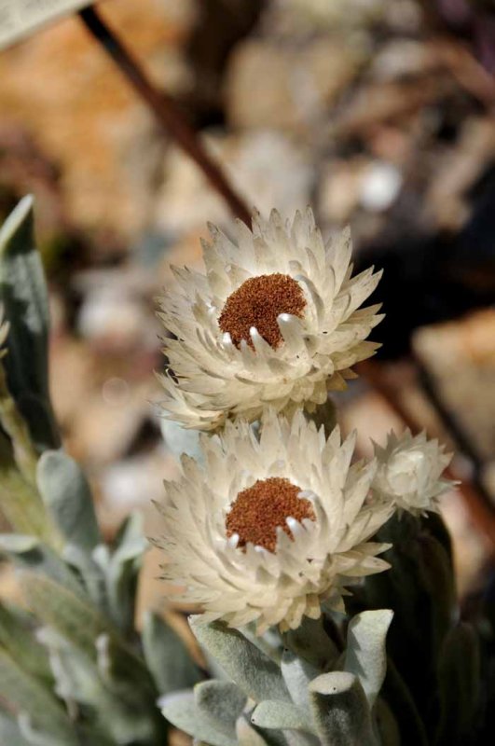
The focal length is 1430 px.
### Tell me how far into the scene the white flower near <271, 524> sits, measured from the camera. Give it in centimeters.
It's about 18.5 cm away.

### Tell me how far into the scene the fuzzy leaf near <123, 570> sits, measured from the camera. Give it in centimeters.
It's about 24.2 cm away.

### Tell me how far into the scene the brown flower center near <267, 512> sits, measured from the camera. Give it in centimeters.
It's about 18.6 cm away.

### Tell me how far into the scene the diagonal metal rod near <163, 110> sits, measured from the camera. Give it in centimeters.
It's about 26.0 cm away.

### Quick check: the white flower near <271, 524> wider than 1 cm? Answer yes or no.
Yes

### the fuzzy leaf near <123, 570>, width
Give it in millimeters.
6 mm

